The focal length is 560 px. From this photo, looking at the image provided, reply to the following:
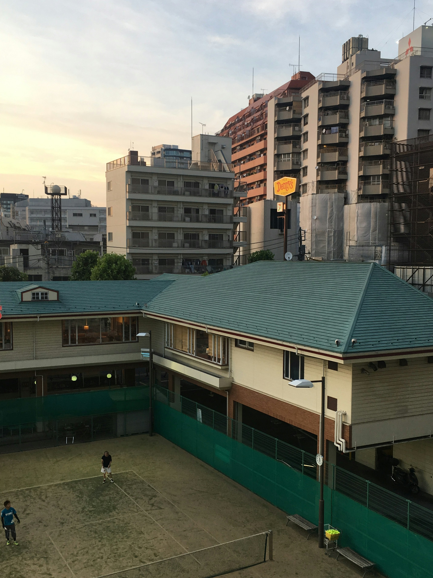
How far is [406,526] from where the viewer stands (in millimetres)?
16803

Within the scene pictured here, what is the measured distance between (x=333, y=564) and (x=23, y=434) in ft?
66.1

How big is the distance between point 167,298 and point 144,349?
4.14 meters

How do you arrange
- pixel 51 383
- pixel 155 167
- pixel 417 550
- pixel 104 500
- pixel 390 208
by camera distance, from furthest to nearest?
pixel 155 167 > pixel 390 208 > pixel 51 383 > pixel 104 500 > pixel 417 550

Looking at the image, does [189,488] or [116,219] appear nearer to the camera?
[189,488]

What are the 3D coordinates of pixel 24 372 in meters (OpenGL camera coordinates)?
(-11.65, -5.10, -34.20)

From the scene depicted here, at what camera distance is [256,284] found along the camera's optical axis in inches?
1193

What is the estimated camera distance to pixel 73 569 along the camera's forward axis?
17680mm

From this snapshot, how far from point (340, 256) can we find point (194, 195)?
22021 mm

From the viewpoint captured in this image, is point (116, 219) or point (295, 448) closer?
point (295, 448)

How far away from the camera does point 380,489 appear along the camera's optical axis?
17197 millimetres

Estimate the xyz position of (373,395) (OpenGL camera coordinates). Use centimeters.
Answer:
(587, -397, -2040)

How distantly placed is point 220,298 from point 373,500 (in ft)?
51.5

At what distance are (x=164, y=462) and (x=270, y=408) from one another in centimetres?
693

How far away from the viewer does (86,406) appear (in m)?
32.8

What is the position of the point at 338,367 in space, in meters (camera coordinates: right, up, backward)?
(4.55, -2.94, -20.60)

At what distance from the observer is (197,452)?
28.7m

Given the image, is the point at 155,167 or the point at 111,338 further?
the point at 155,167

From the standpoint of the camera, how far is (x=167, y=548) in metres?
19.0

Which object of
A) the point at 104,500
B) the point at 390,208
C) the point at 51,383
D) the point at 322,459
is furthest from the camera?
the point at 390,208

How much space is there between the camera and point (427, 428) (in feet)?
70.6

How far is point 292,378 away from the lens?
77.4 feet

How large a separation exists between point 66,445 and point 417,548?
21.4 meters
